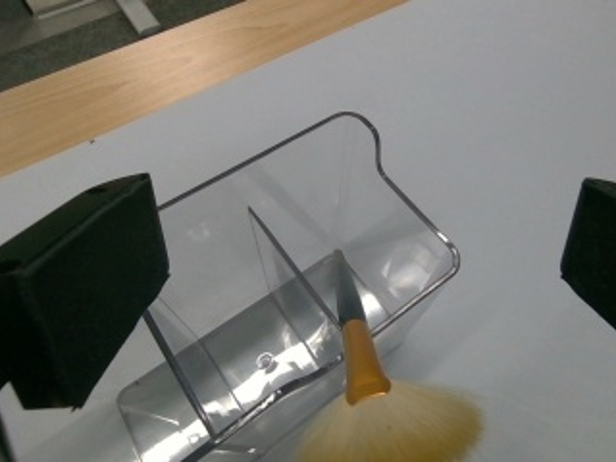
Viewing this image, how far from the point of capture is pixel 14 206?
9.60 inches

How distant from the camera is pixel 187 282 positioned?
0.160 metres

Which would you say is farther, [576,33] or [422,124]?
[576,33]

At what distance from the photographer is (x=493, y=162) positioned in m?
0.252

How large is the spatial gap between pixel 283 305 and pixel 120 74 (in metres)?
0.235

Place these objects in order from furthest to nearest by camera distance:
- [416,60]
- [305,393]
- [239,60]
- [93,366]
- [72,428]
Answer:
[239,60] → [416,60] → [72,428] → [305,393] → [93,366]

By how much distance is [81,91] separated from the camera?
0.319m

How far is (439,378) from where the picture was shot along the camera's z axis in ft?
0.627

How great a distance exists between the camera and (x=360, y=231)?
179 millimetres

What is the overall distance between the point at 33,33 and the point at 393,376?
1625mm

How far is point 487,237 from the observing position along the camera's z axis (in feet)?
0.743

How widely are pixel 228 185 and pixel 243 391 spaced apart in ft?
0.349

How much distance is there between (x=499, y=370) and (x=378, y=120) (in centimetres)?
16.7

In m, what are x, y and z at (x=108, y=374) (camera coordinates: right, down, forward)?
(-0.090, 0.065, 0.197)

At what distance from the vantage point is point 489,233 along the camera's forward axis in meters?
0.228

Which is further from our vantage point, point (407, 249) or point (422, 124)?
point (422, 124)

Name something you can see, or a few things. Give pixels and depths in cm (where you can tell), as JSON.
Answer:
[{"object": "makeup brush", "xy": [362, 362], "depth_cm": 8.9}, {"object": "clear organizer", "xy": [318, 193]}]

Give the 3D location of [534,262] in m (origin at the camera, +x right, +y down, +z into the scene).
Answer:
(0.123, 0.017, 0.218)
